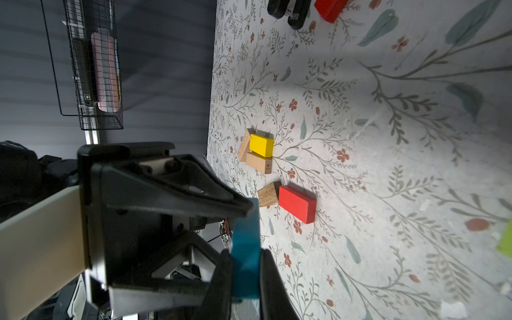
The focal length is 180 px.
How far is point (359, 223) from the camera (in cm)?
18.4
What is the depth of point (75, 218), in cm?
10.5
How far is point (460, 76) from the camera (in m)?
0.120
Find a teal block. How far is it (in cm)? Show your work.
Location: (246, 249)
Endpoints: (231, 248), (260, 248)
Apparent span = 260 − 231 = 29 px
Physical span ≈ 1.4 cm
Distance = focal length × physical span ÷ apparent span = 180 × 1.4 ÷ 29 = 8.7 cm
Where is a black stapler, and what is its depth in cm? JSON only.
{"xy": [299, 16], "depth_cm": 23.8}
